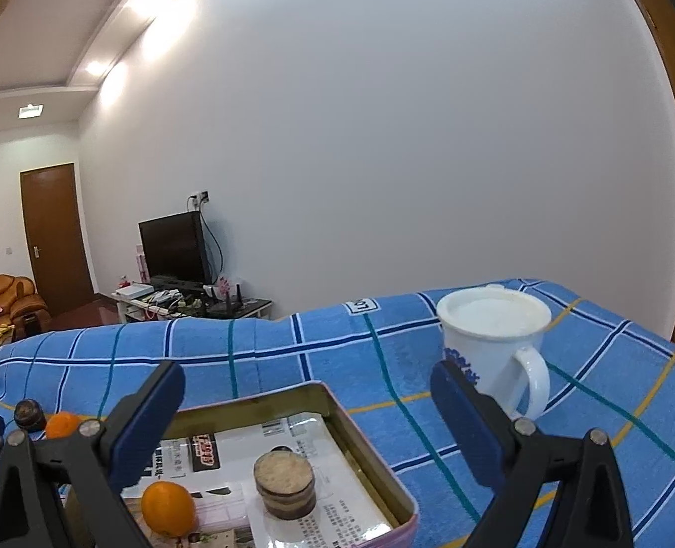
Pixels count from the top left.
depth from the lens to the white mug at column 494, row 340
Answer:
Close to 18.5 cm.
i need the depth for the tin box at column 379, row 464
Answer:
Somewhere near 14.8 cm.
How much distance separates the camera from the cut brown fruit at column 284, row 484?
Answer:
14.3 cm.
